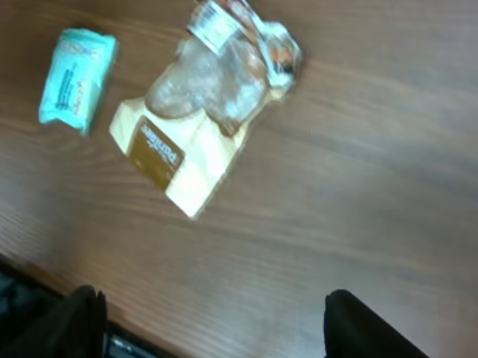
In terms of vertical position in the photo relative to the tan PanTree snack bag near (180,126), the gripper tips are further down.
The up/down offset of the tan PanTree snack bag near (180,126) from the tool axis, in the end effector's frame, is 4 in down.
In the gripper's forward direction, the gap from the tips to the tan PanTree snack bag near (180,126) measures 14 in.
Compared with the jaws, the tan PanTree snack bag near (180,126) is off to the left.
